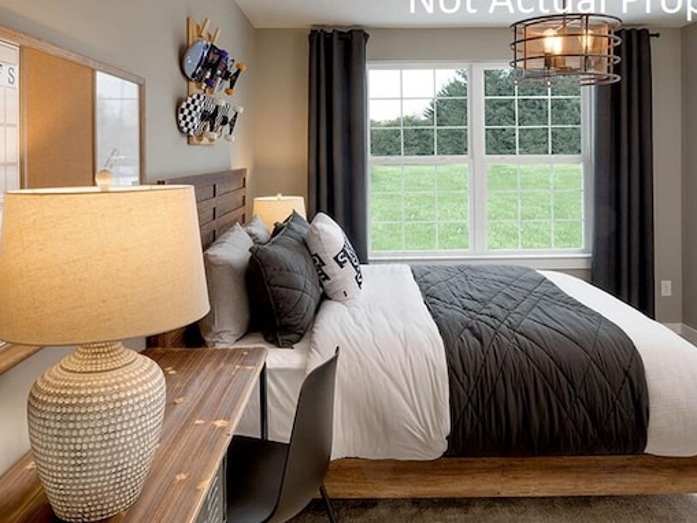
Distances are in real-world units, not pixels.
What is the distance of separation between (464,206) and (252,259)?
302 cm

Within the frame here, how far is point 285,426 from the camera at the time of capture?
240cm

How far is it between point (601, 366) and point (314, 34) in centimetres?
343

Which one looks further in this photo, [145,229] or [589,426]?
[589,426]

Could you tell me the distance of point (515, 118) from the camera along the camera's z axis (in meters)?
5.16

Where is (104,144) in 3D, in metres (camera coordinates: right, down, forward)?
(-0.71, -0.34, 1.92)

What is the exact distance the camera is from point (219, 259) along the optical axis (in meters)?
2.56

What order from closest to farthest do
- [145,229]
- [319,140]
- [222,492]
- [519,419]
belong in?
[145,229]
[222,492]
[519,419]
[319,140]

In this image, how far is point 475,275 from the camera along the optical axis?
368 cm

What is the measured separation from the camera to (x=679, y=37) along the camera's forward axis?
501cm

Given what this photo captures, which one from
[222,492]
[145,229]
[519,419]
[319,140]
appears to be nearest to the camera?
[145,229]

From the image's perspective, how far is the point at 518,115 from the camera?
203 inches

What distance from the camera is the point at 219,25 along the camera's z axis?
12.2ft

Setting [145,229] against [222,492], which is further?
[222,492]

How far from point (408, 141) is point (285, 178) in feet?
3.32

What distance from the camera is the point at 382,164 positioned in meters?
5.22

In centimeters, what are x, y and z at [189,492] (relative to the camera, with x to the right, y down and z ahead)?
(-29, 42, 122)

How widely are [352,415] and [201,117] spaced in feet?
5.29

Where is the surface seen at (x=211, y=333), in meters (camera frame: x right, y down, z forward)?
(-0.53, 0.28, 2.58)

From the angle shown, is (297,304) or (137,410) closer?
(137,410)

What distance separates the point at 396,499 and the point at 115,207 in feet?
6.32

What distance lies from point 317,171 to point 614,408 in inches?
122

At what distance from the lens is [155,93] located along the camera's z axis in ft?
8.39
